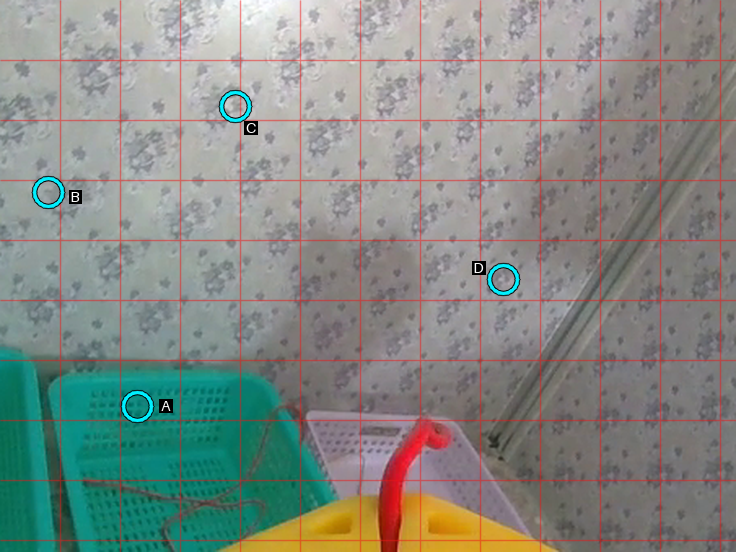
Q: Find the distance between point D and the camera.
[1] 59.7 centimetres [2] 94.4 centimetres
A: [2]
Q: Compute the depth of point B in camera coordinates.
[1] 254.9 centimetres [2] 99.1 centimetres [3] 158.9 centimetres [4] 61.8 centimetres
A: [4]
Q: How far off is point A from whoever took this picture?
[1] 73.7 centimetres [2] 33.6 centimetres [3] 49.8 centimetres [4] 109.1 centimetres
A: [1]
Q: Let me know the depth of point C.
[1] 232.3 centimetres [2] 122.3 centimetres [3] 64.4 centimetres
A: [3]
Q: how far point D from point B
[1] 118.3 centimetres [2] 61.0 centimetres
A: [2]
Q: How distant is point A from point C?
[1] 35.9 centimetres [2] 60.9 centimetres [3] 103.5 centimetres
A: [1]
